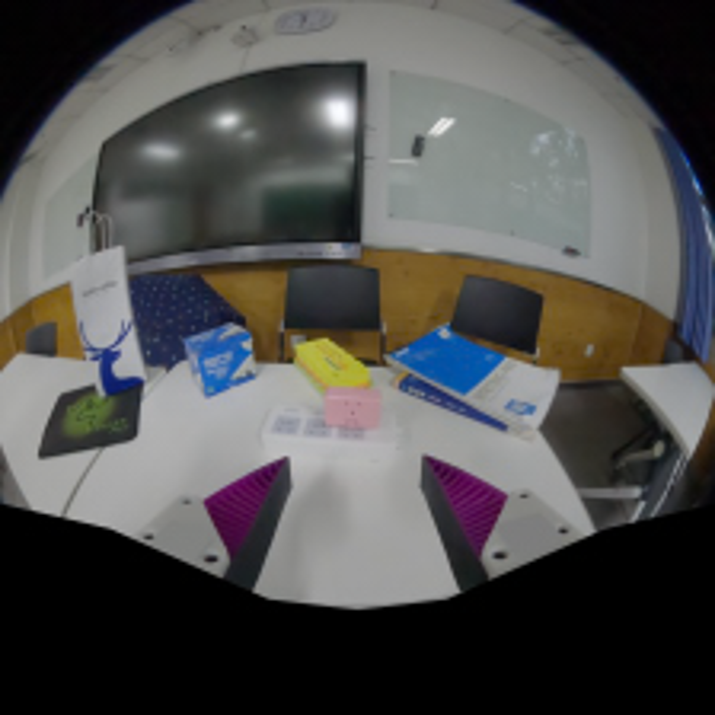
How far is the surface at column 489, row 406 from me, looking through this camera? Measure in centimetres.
40.6 cm.
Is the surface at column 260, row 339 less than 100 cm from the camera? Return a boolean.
False
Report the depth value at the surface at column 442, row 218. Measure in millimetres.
1339 mm.
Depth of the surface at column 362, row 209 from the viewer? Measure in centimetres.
122.1 cm.
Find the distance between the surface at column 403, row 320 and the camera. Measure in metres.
1.591 m.
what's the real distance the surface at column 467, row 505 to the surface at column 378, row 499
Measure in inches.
8.4 in.
